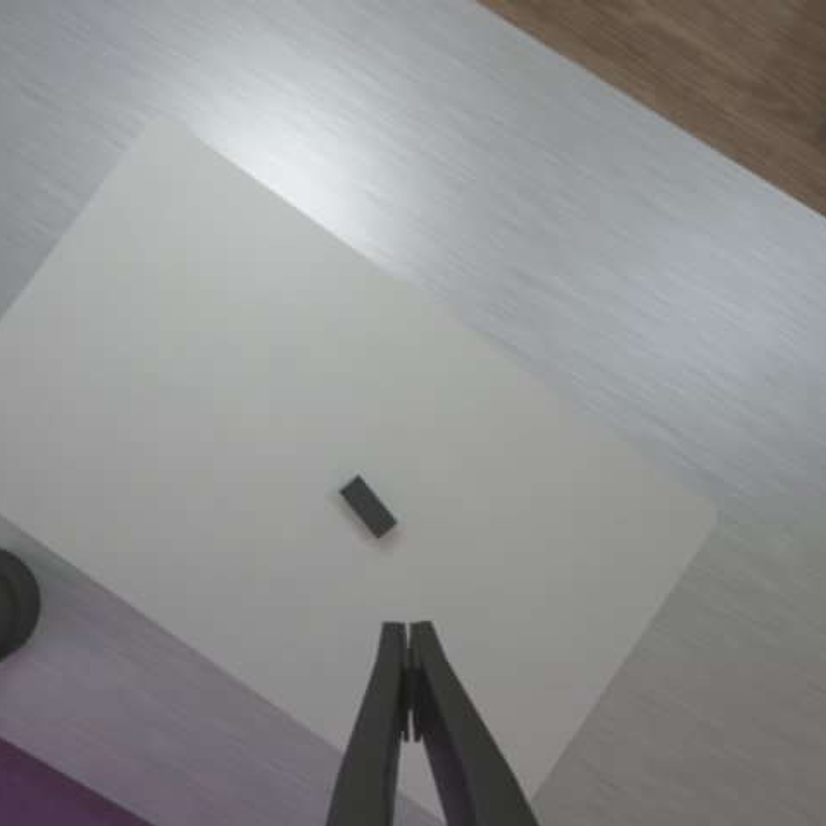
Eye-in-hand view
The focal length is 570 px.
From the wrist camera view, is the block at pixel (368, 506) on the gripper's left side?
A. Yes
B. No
A
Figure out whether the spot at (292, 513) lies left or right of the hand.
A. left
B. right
A
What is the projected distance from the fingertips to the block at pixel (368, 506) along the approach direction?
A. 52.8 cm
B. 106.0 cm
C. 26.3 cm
C
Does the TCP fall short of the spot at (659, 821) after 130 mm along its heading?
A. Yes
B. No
A
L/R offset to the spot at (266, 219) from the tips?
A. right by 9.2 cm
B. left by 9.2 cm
B
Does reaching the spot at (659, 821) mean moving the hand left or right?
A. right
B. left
A
